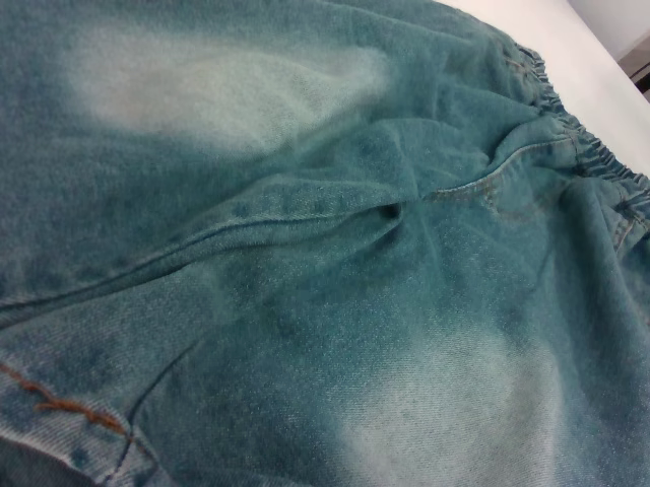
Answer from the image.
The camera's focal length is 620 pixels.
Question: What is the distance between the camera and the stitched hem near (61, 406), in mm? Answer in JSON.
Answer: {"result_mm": 171}

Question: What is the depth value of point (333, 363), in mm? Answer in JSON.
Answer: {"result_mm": 249}

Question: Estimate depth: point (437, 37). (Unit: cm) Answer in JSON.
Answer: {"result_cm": 39.0}

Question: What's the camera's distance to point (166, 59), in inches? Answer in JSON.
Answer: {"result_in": 11.6}

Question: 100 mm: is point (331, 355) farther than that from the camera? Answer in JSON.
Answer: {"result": true}

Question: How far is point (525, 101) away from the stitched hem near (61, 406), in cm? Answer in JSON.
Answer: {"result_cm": 41.2}

